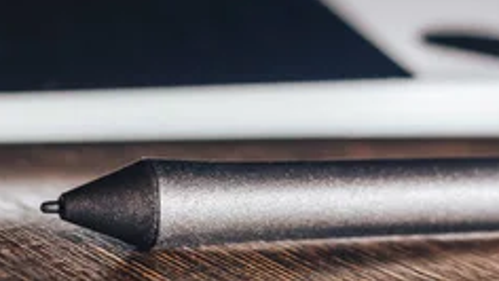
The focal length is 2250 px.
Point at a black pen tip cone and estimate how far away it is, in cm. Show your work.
Position in the image: (117, 205)
Edges: (58, 208), (157, 201)
Size in the image = sqrt((157 - 58)^2 + (208 - 201)^2) = 99 px
Physical size: about 1.3 cm
Distance = focal length * physical size / size in the image = 2250 * 1.3 / 99 = 29.5 cm
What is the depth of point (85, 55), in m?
0.346
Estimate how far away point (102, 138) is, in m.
0.333
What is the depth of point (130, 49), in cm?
35.0
